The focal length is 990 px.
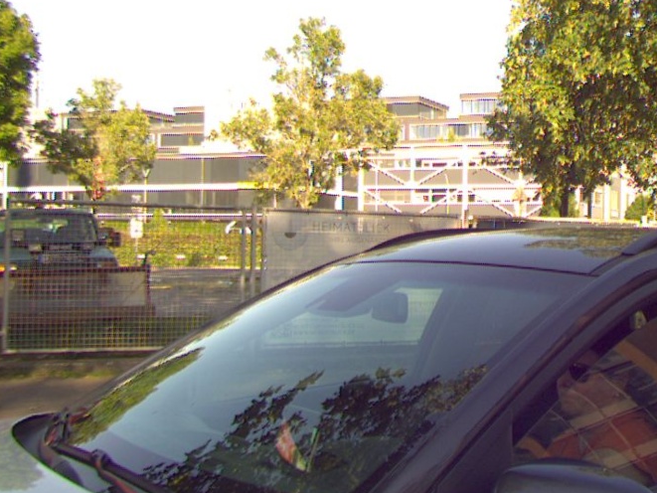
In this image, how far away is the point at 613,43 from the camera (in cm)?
1579

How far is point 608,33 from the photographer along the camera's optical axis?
60.2ft

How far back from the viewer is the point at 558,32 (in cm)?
1694

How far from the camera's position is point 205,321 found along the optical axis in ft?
9.24

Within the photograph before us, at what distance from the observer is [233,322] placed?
2.57 m

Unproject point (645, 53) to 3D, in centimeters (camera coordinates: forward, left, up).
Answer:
(1538, -514, 301)

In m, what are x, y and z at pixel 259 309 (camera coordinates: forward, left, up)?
(2.65, 0.17, -0.16)

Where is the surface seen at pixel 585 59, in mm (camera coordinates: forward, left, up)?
(15348, -4140, 2889)

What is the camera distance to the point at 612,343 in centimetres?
362

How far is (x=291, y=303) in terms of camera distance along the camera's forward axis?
2.57 metres

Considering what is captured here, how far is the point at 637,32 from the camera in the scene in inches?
628

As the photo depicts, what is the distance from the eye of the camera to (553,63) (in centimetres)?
1658
